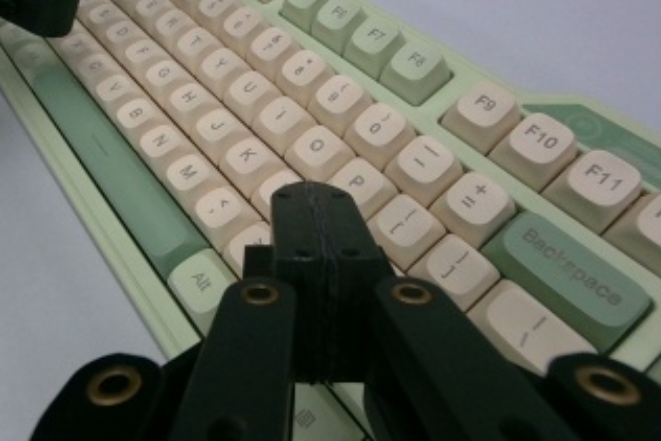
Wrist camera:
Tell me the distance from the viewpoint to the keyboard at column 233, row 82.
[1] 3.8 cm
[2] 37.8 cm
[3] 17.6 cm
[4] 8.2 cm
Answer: 3
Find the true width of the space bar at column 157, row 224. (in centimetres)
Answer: 1.7 cm
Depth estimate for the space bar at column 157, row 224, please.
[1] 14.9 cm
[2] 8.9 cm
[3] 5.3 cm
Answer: 1
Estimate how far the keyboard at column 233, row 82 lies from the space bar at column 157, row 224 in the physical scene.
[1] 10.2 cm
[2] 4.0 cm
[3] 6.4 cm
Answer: 3
